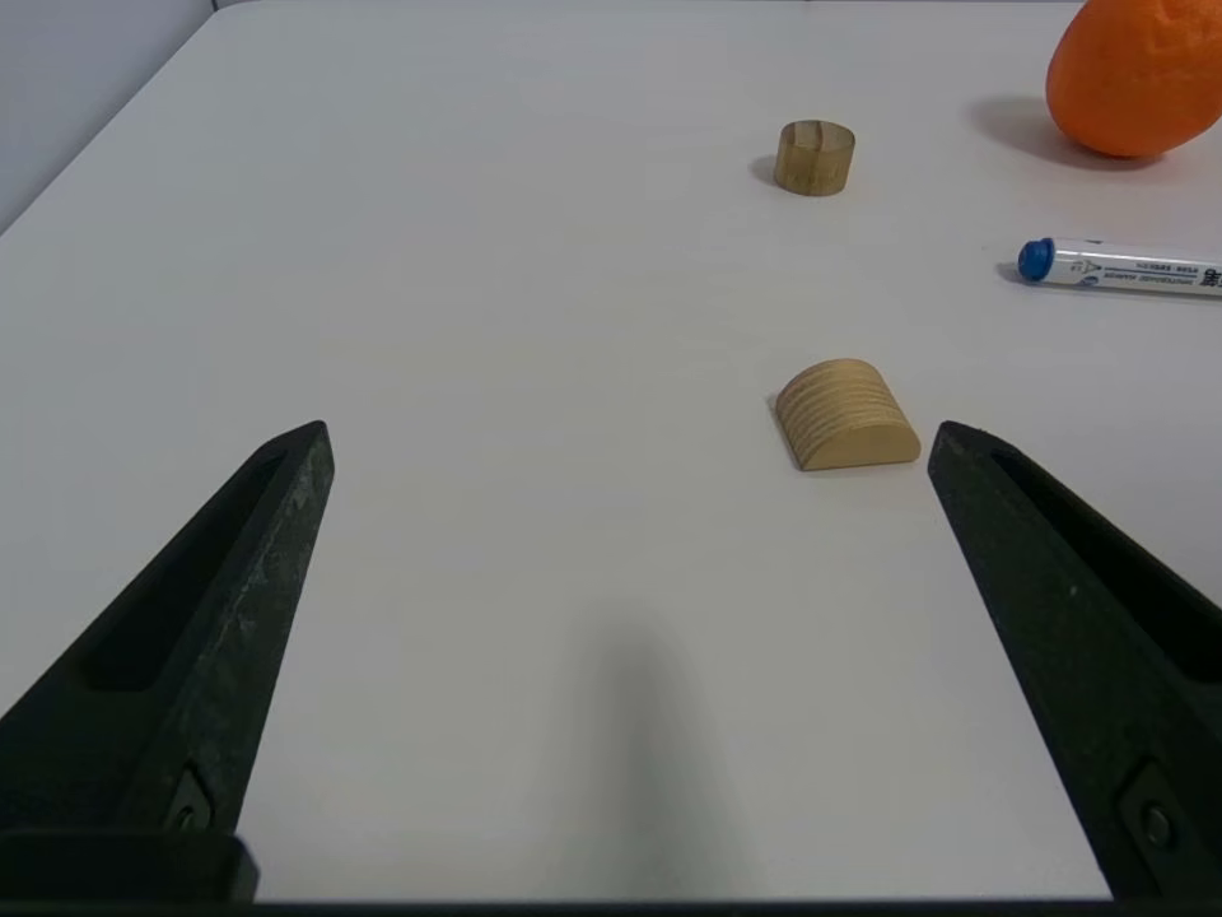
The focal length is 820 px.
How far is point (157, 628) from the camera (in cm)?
8.3
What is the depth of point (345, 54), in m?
0.491
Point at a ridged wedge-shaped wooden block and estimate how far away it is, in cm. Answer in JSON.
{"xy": [847, 415], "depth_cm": 23.5}
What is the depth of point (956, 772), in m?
0.179
